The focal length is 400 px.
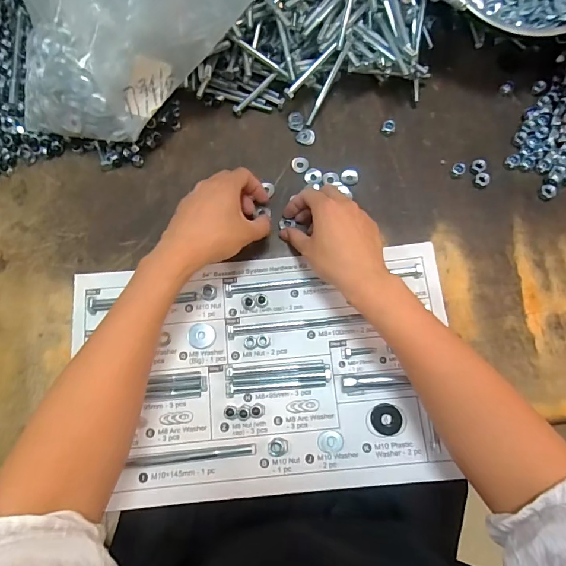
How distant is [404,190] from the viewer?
478 millimetres

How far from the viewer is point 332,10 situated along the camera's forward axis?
0.473m

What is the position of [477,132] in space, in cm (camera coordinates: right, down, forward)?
(23.8, -18.4, 49.3)

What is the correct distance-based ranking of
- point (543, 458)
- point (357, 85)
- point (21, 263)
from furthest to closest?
point (357, 85) > point (21, 263) > point (543, 458)

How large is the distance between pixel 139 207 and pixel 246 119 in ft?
0.560

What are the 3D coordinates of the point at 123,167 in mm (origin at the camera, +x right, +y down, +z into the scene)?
(-192, -140, 489)

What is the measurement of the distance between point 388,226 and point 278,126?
0.186 metres

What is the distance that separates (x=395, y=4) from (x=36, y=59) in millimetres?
406

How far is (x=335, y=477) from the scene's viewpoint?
39.7 centimetres

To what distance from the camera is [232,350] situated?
431 mm

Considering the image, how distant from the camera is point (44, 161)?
0.498 meters

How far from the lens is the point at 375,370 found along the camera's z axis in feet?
1.382

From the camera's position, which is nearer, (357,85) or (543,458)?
(543,458)

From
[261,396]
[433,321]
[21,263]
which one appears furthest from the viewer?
[21,263]

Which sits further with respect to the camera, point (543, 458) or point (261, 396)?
point (261, 396)

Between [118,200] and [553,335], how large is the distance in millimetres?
510

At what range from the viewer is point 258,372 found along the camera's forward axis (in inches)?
16.71

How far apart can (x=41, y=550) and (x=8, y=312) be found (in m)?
0.284

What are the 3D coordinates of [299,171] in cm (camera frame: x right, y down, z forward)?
(2.0, -13.3, 48.1)

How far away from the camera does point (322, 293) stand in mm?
444

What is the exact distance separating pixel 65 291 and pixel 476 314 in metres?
0.458

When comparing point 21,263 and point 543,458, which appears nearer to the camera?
point 543,458

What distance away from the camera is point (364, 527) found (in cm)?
34.4
